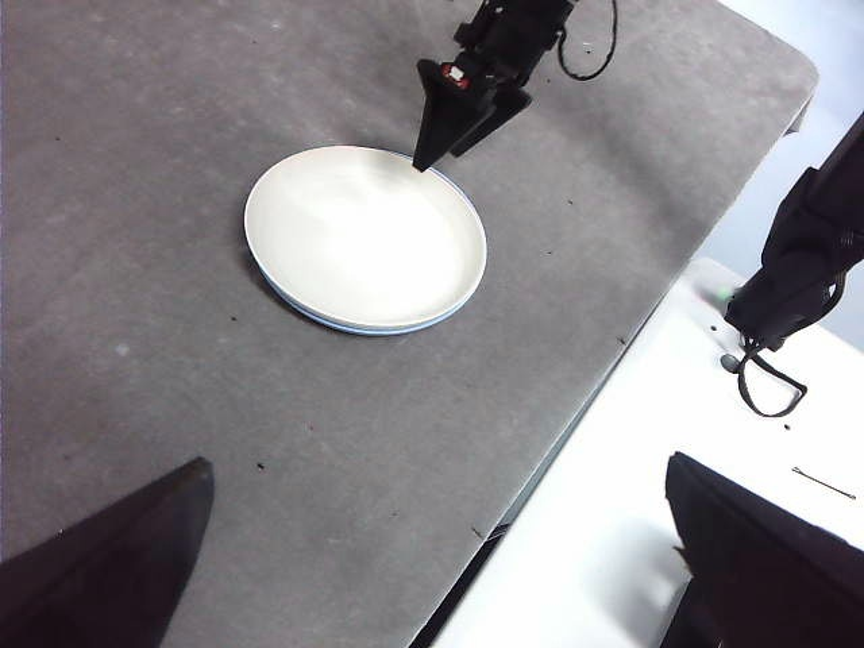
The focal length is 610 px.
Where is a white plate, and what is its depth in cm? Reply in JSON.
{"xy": [366, 235], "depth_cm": 53.6}
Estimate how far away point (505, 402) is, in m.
0.489
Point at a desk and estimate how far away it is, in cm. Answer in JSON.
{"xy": [135, 204], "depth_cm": 51.6}
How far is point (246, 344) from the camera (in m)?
0.469
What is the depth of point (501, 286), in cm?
54.9
